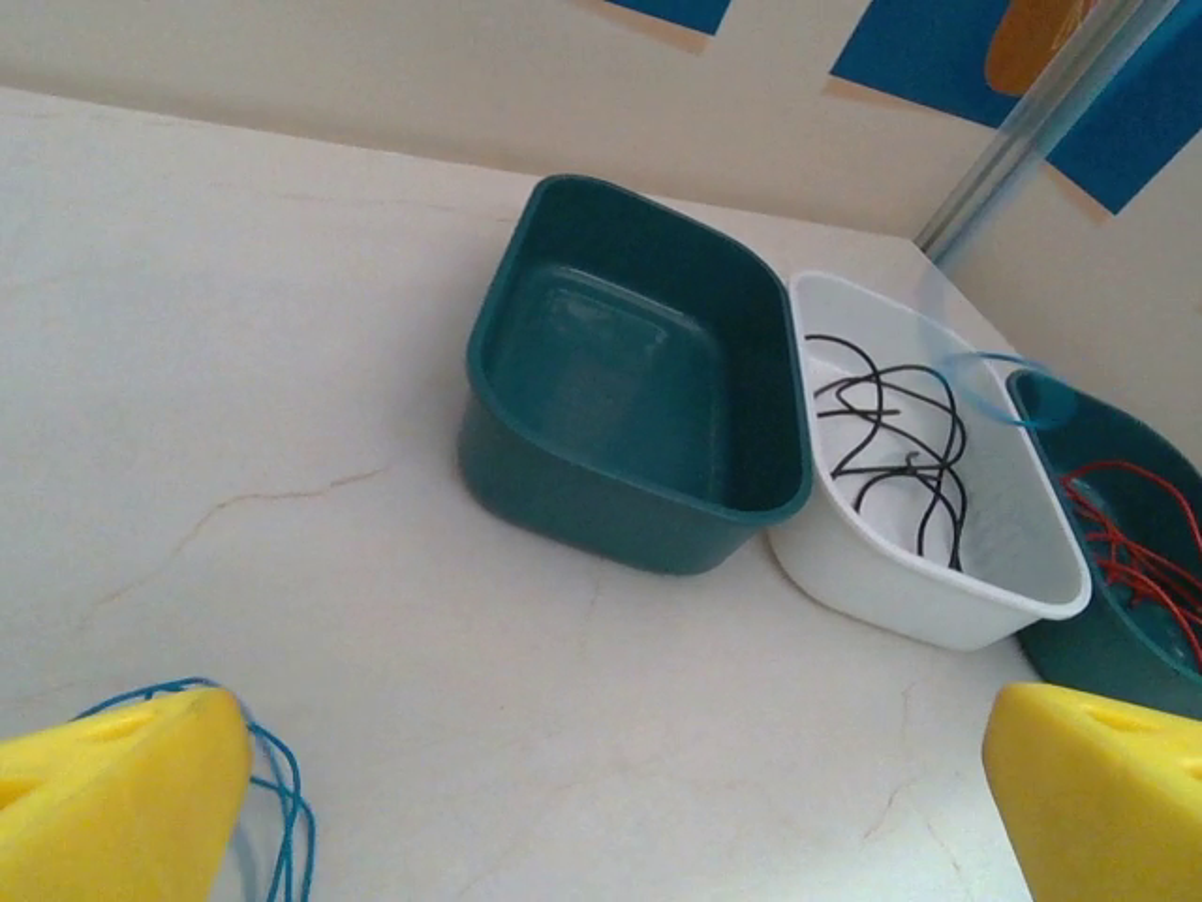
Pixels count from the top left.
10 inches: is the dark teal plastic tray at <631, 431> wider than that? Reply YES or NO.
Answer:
NO.
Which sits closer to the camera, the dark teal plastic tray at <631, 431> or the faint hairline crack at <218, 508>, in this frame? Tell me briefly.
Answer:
The faint hairline crack, by the look of it.
